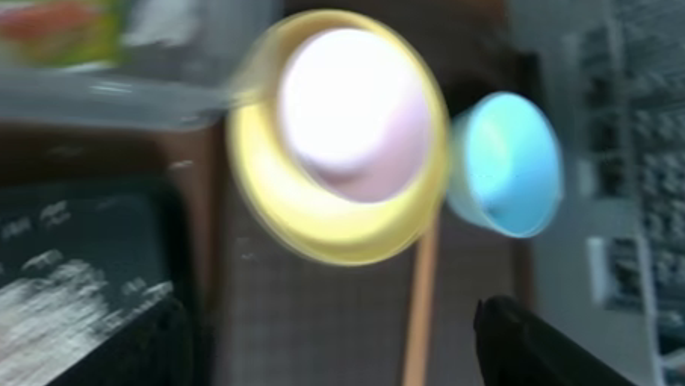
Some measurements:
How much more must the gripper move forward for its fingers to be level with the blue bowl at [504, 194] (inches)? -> 12.1 in
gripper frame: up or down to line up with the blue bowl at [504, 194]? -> down
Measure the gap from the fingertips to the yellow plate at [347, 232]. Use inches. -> 10.6 in
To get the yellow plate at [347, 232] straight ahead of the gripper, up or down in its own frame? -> down
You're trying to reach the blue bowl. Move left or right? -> right
